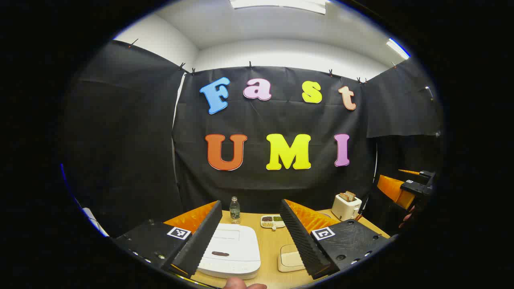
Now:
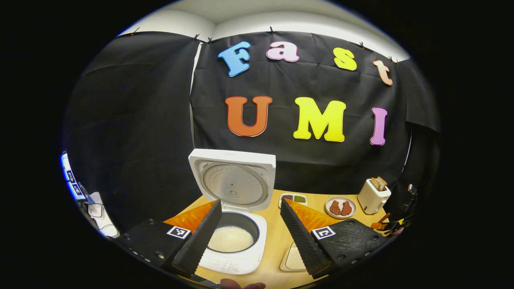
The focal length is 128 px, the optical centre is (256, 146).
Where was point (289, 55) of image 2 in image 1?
[263, 94]
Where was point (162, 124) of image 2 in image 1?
[148, 154]
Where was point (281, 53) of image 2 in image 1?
[256, 91]
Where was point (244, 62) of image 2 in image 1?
[223, 100]
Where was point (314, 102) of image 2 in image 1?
[282, 137]
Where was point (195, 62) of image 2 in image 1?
[178, 94]
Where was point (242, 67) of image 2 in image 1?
[221, 105]
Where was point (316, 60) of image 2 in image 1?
[286, 96]
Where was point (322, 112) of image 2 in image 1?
[289, 146]
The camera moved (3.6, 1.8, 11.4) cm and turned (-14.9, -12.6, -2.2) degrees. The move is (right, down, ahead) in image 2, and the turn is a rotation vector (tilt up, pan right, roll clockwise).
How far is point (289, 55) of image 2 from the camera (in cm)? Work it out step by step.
In image 1: (263, 94)
Lens distortion: too large to triangulate
Estimated depth ≈ 63.0 cm
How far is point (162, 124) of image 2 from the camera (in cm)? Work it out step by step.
In image 1: (148, 154)
Lens distortion: too large to triangulate
Estimated depth ≈ 65.4 cm
